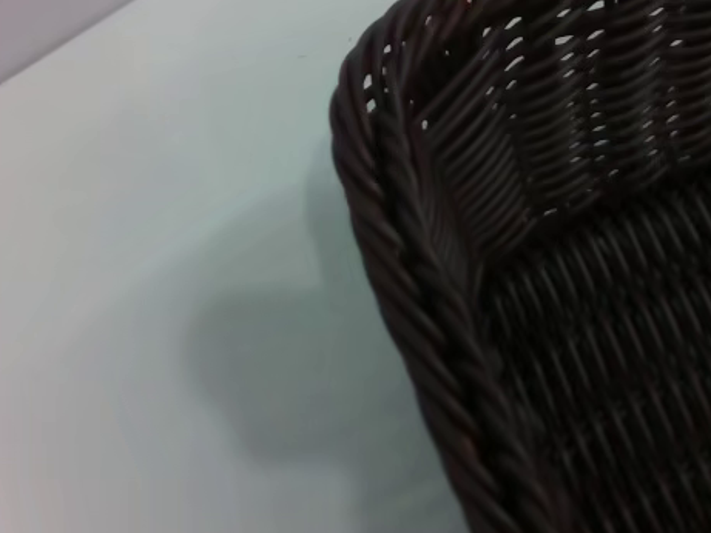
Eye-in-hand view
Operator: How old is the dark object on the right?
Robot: I can't tell its age from the photo.
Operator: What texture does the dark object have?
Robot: Woven, with a twisted rim
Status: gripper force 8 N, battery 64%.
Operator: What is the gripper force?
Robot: 8 N
Operator: What is the depth value of the surface at column 540, row 213?
Robot: 37.0 centimeters
Operator: the depth at the surface at column 295, row 278?
Robot: 38.0 centimeters
Operator: please estimate depth for the surface at column 546, row 258
Robot: 37.6 centimeters
Operator: Give me the depth of the basket located at column 628, row 288.
Robot: 36.5 centimeters
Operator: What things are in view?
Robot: A dark brown basket and a plain white surface with a soft shadow on it.
